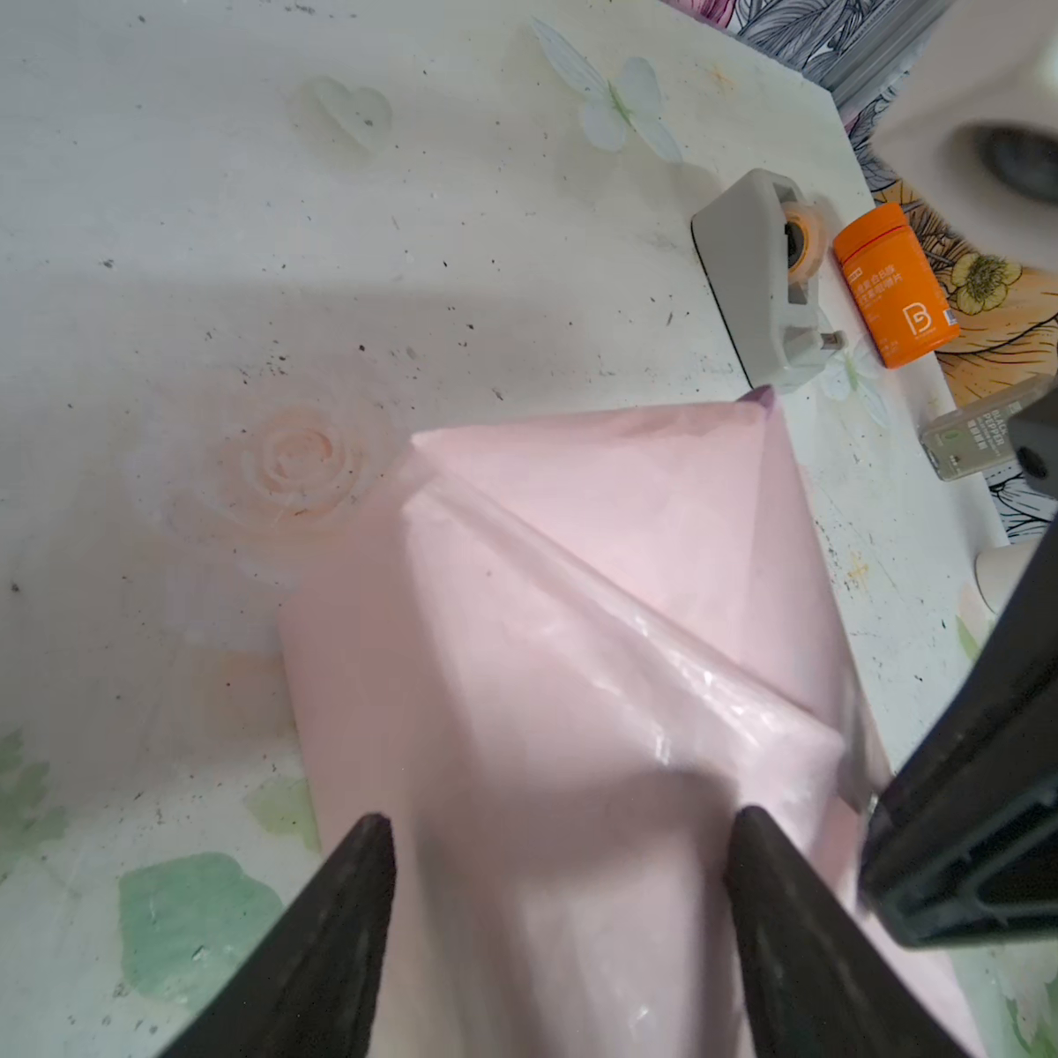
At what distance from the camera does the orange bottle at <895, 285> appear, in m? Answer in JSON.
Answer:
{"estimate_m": 0.449}
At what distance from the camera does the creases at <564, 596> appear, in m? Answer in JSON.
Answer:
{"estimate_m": 0.087}
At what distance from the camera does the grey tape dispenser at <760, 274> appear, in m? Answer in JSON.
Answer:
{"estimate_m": 0.351}
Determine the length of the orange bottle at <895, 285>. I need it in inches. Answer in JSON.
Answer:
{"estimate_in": 4.4}
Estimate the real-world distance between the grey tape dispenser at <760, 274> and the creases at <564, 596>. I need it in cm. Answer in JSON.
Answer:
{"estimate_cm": 32.1}
